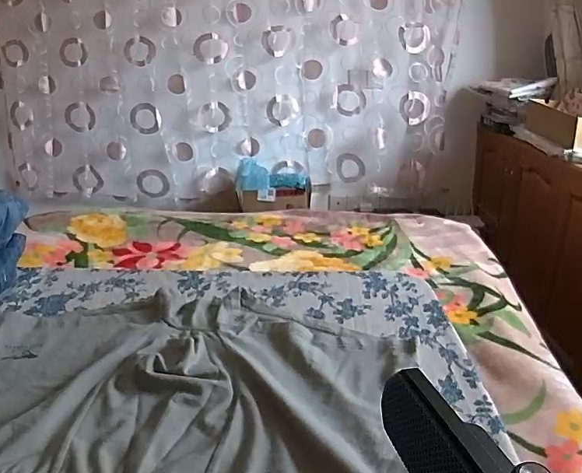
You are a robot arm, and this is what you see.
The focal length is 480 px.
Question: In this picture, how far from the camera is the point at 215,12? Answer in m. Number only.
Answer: 2.085

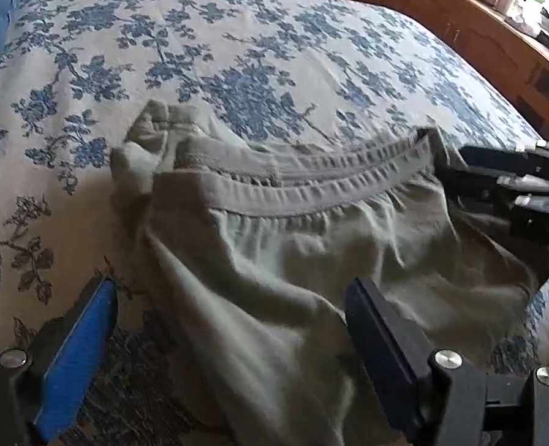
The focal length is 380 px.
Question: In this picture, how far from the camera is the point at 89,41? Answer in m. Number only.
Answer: 0.239

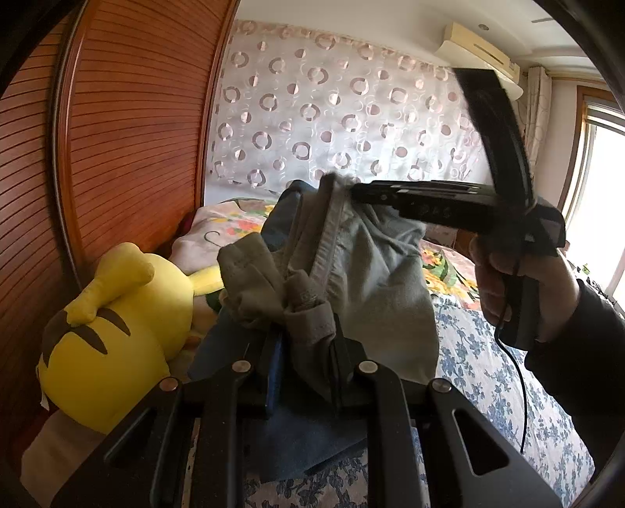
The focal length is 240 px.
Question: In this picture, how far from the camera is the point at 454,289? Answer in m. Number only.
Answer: 0.954

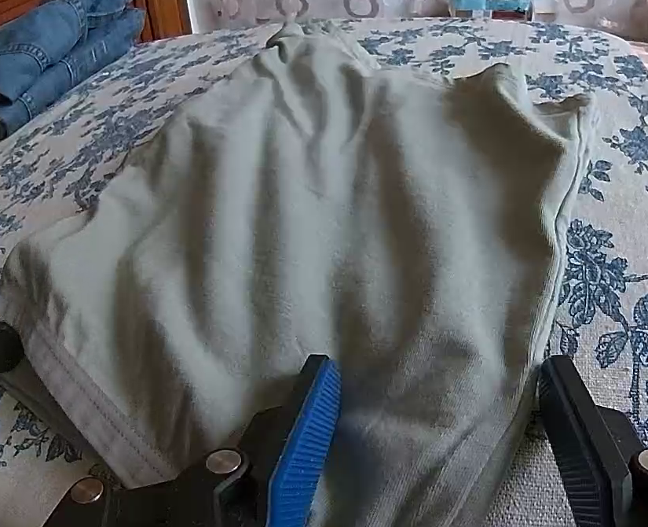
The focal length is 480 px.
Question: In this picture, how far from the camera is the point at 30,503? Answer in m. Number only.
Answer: 0.118

